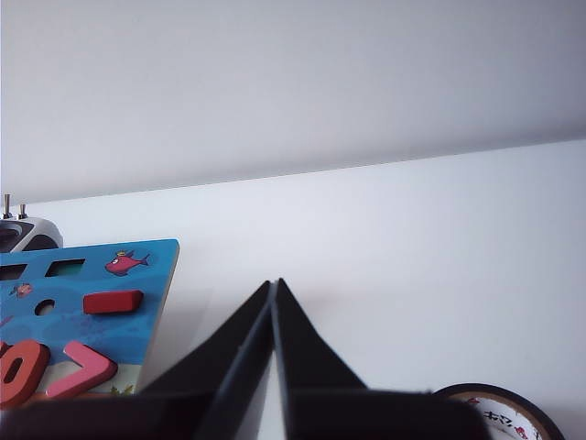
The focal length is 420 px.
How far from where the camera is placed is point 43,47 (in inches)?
19.33

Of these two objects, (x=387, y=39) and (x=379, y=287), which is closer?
(x=379, y=287)

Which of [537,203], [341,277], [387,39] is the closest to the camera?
[341,277]

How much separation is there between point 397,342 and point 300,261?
118mm

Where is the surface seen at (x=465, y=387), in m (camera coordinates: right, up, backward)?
(0.077, -0.078, -0.194)

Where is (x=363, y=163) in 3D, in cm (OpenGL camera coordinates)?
(8.6, 7.2, -54.7)

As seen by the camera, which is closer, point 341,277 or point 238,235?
point 341,277

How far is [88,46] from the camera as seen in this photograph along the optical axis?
48.9cm

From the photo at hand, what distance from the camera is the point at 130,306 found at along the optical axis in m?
0.243

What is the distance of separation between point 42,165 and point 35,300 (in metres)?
0.375

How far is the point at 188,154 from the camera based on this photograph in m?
0.552

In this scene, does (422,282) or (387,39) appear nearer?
(422,282)

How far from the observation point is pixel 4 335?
0.803 feet

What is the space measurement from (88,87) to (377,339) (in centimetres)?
46.3

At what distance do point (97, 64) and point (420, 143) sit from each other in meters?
0.406

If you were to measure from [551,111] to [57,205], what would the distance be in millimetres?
635

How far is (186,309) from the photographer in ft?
1.023

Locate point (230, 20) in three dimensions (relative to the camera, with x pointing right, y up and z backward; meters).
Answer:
(-0.076, 0.222, -0.469)

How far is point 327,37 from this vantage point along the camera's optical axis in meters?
0.474

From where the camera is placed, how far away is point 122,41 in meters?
0.485

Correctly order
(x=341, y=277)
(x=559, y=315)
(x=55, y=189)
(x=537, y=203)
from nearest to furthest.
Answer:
(x=559, y=315)
(x=341, y=277)
(x=537, y=203)
(x=55, y=189)

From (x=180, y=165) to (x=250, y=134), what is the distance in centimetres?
10.6

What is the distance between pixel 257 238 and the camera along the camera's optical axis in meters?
0.394
